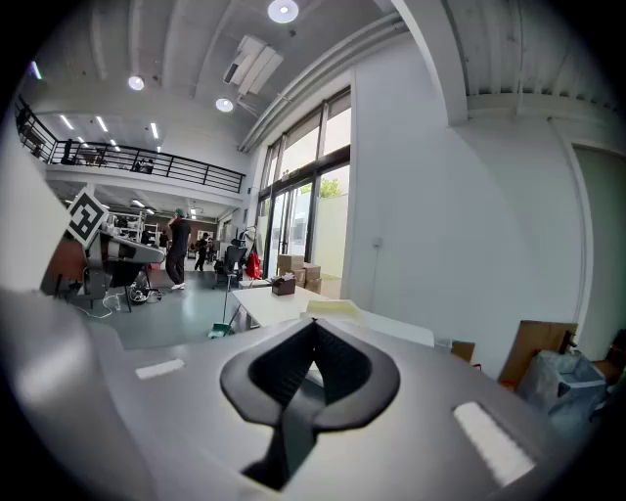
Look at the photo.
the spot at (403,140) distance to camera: 1.19 m
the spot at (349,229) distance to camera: 1.60 m
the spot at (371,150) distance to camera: 1.47 m
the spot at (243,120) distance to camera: 4.01 m
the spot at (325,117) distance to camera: 2.56 m
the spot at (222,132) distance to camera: 3.97 m
